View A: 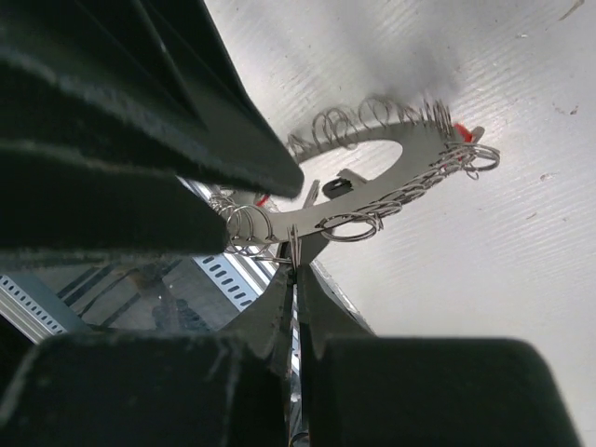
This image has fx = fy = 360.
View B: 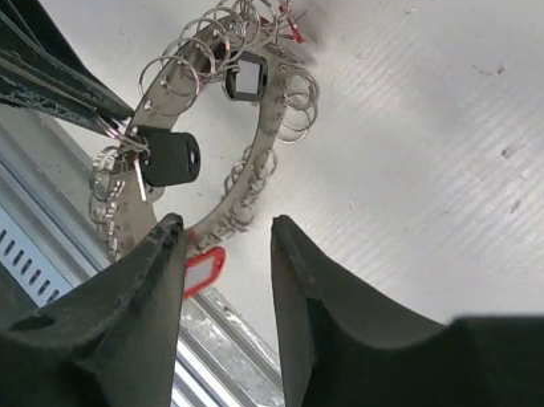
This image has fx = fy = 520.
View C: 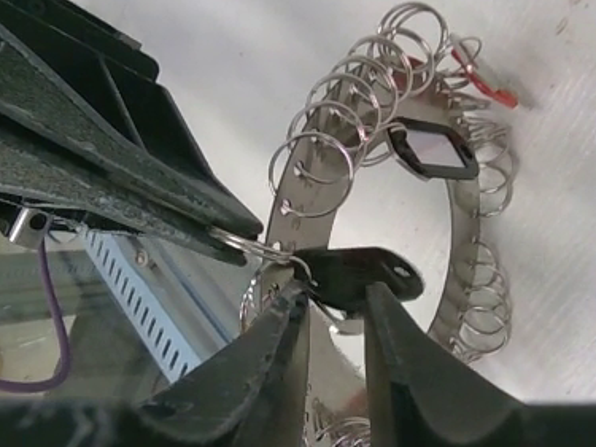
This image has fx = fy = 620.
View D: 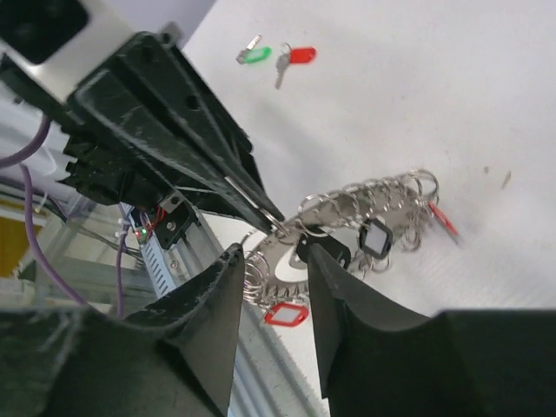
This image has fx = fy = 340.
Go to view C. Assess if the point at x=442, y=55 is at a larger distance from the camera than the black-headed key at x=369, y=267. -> Yes.
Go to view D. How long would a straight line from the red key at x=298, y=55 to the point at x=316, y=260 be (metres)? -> 0.388 meters.
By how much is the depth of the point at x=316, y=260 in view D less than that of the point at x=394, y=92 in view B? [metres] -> 0.168 meters.
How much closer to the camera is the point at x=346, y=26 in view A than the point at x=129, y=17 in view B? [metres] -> 0.096 meters.
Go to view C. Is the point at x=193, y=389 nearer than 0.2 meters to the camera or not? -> Yes.
